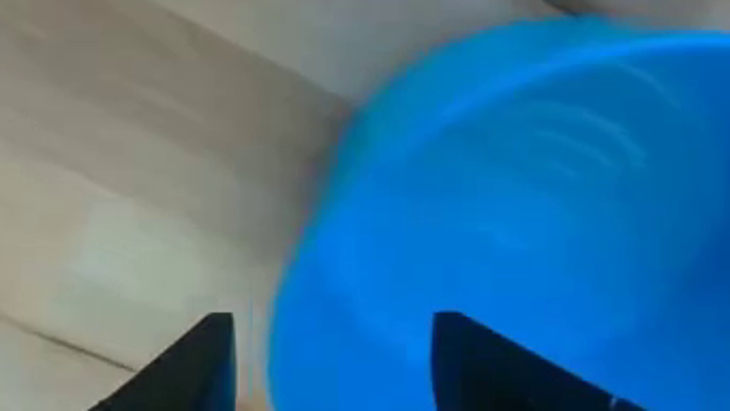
The z-distance from the camera to the point at <534, 65> is 3.9 inches.
The estimated distance from the point at <270, 54> to the point at <195, 58> is 0.6 inches.
The camera is separated from the point at <135, 146> by 5.8 inches.
Weighing the point at <69, 277> against the point at <195, 58> for camera distance, the nearer is the point at <195, 58>.
The distance between the lens and the point at <270, 54> is 5.5 inches.
The distance separating the point at <296, 204> and the point at <69, 277> is roughly 2.3 inches.
